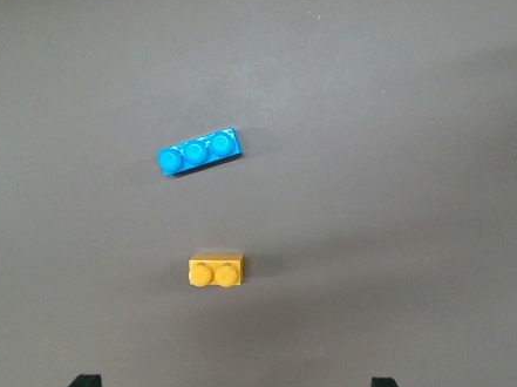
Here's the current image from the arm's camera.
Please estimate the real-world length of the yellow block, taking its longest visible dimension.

About 6.3 cm.

